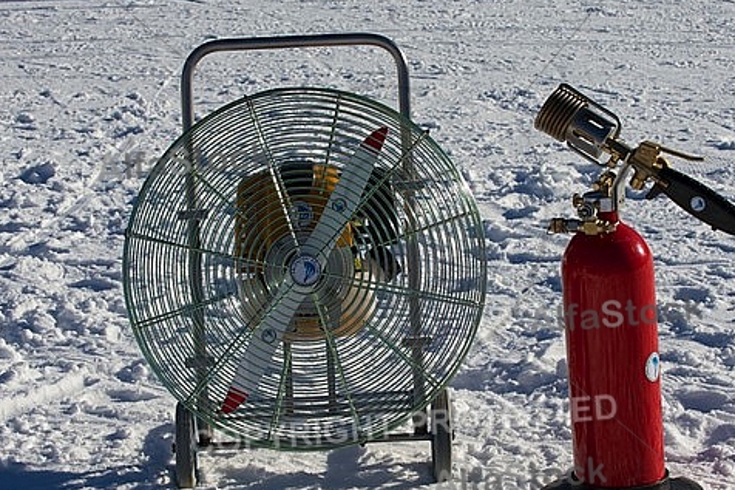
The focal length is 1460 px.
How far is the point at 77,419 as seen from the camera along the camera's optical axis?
14.9 feet

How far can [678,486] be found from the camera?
382cm

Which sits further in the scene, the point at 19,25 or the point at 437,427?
the point at 19,25

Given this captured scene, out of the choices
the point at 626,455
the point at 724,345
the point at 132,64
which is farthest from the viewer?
the point at 132,64

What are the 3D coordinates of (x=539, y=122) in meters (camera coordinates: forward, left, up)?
(3.83, -0.45, 0.32)

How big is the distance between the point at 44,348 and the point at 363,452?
1.49m

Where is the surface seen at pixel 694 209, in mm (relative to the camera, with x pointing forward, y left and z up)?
(3704, -835, 91)

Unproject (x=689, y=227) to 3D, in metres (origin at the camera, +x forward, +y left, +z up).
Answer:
(6.19, -1.37, 0.07)

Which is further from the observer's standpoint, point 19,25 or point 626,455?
point 19,25

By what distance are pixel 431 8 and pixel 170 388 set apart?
7037 millimetres

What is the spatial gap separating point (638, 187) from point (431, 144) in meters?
0.54

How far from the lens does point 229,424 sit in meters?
3.80

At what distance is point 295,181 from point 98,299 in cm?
200

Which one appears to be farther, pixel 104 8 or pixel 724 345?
pixel 104 8

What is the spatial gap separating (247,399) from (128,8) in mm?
7277

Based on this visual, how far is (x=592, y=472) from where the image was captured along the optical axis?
3.72 metres

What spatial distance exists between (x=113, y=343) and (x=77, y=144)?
8.86 ft

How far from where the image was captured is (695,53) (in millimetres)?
9134

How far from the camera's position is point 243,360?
3764 millimetres

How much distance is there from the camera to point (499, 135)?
7532 millimetres

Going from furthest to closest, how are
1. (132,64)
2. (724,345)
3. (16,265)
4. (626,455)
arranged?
(132,64), (16,265), (724,345), (626,455)

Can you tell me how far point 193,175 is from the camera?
3817mm

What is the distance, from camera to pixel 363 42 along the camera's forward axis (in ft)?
12.8
